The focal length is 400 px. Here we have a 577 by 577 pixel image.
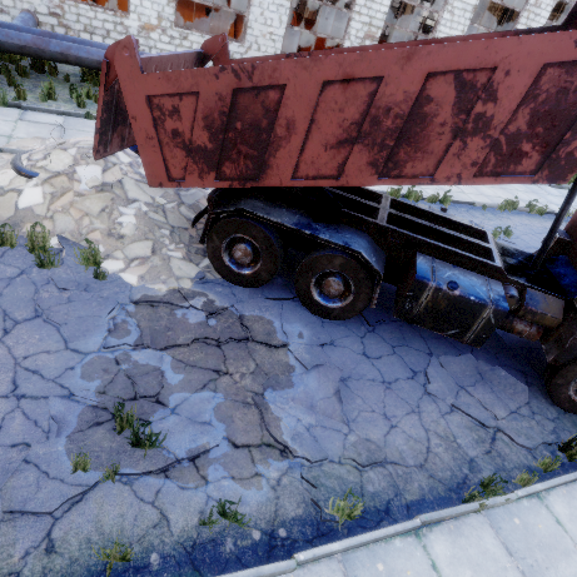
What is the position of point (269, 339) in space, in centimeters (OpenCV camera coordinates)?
(-29, 81, 608)

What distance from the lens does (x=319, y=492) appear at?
4265 mm

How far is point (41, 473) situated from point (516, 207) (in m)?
16.1

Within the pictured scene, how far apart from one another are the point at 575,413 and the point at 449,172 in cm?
462

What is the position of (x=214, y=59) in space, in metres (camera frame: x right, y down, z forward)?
(-1.40, -4.29, 7.95)

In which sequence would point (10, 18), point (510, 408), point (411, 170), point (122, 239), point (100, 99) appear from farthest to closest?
point (10, 18), point (122, 239), point (510, 408), point (100, 99), point (411, 170)

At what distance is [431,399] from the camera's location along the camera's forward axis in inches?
235

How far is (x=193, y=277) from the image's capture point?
6.83m

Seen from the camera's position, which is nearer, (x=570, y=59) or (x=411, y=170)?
(x=570, y=59)

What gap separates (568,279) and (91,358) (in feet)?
24.0

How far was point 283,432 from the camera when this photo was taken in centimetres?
479

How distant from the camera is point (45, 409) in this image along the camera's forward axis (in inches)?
170

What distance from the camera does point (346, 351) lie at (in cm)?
637

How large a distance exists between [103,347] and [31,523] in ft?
7.28

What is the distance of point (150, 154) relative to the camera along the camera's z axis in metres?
5.92

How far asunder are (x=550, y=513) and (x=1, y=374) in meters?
6.86

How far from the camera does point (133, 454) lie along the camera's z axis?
4.11m

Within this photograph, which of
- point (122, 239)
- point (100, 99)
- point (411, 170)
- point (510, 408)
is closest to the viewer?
point (411, 170)

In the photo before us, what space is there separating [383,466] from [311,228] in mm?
3483

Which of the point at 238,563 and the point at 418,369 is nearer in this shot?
the point at 238,563

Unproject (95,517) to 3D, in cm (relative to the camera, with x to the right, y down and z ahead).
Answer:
(-181, 216, 357)

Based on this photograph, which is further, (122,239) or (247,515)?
(122,239)

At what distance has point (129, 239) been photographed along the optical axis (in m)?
6.87
